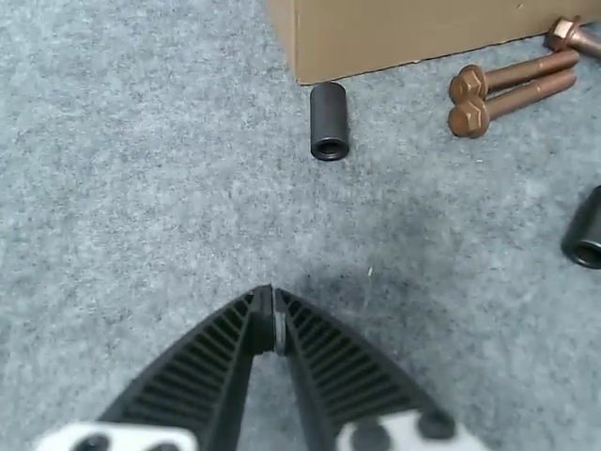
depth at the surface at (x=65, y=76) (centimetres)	23.2
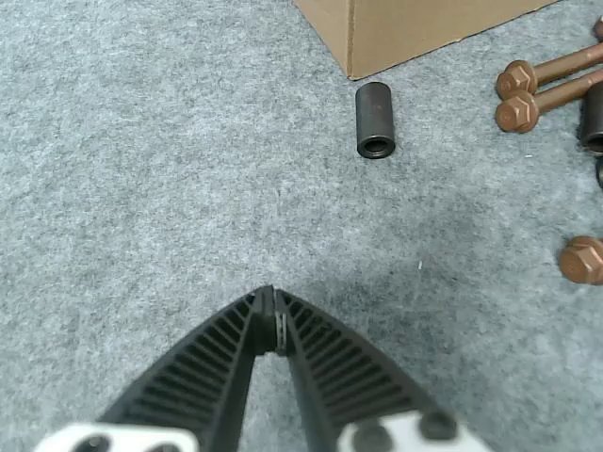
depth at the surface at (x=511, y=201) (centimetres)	19.4
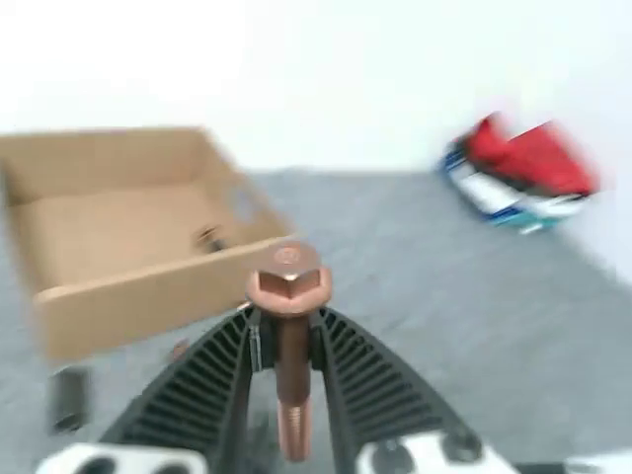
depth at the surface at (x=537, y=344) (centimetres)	46.4
